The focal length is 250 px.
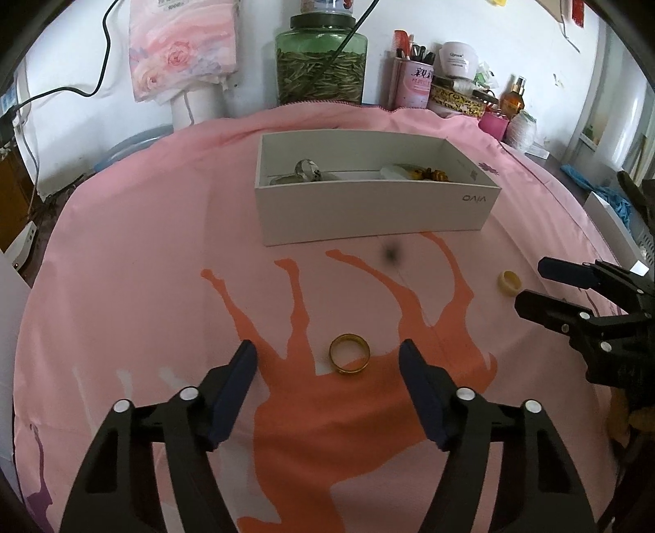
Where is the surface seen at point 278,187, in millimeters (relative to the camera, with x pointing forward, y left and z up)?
(132, 28, 51)

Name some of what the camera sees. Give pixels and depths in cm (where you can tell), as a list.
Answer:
- pink tissue pack [182, 45]
- cream ring [509, 283]
- open white box [376, 213]: 16.1 cm
- green glass jar [317, 65]
- gold ring [349, 354]

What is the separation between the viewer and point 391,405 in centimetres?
10.9

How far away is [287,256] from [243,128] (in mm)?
179

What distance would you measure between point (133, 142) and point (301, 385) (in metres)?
0.42

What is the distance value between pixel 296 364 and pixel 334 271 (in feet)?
0.21

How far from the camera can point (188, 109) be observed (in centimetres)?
21.7

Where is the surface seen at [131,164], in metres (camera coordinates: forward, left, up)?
(0.206, 0.232, 0.134)

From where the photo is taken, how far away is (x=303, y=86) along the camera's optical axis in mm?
246

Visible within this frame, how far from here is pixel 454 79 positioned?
0.28 meters

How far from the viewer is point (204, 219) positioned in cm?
17.9

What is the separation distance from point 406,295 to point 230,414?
0.381 feet

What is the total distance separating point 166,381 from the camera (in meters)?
0.11

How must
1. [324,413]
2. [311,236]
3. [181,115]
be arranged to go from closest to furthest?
[324,413] < [311,236] < [181,115]

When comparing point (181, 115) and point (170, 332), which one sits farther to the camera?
point (181, 115)

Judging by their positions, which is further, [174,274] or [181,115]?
[181,115]

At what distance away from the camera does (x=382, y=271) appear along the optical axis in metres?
0.16

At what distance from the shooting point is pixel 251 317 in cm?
13.4
